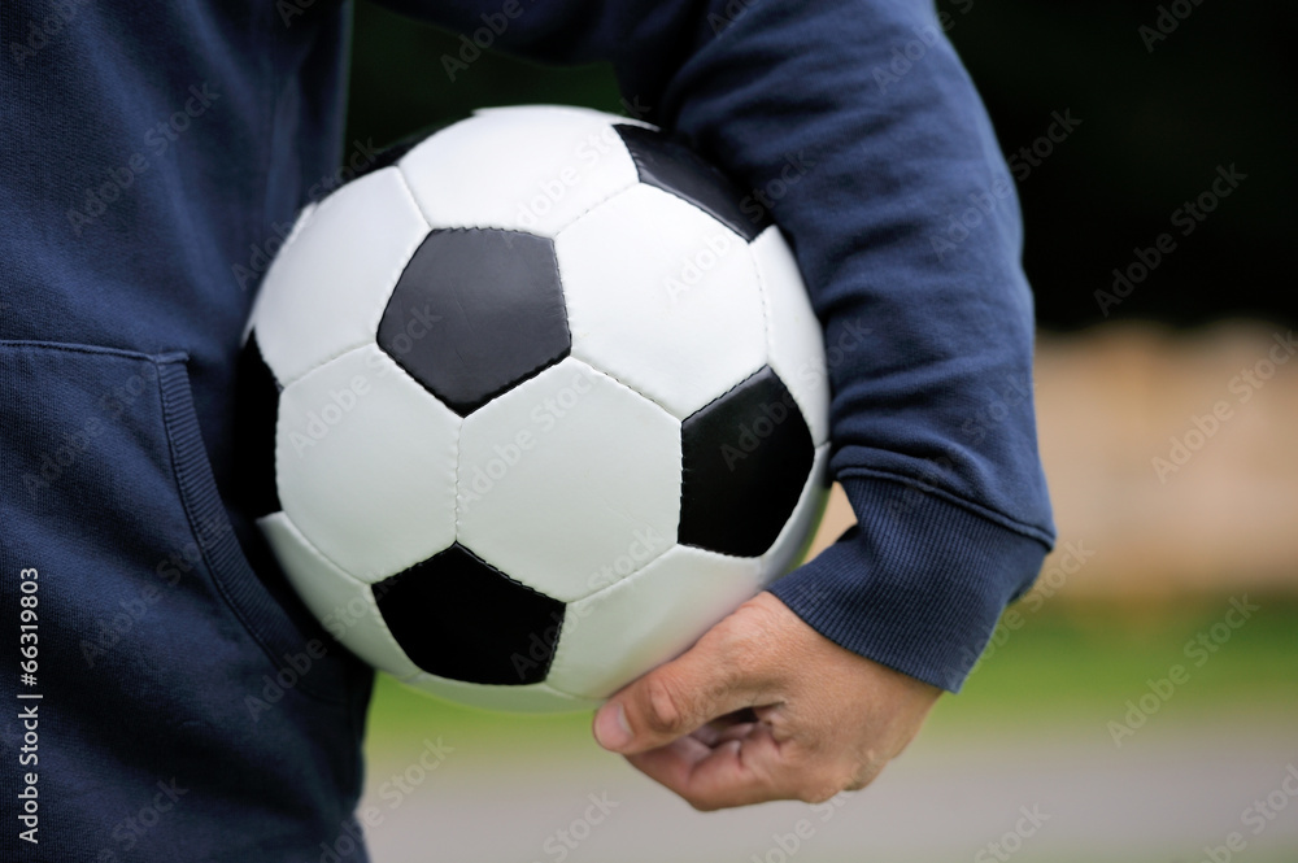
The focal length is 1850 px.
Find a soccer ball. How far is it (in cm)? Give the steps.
Location: (535, 408)
Edges: (369, 662), (691, 153)
Size in pixels = √((691 − 369)² + (662 − 153)²) = 602 px
Physical size ≈ 21.8 cm
Distance from the camera = focal length × physical size ÷ size in pixels = 1850 × 21.8 ÷ 602 = 67.0 cm
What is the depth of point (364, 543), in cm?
66.7
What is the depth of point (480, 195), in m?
0.677
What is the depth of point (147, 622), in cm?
64.3
